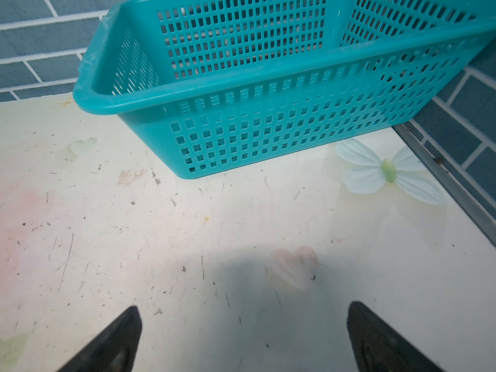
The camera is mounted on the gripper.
Determine how far the end effector tips are from the teal basket at 237,83. -> 4.6 inches
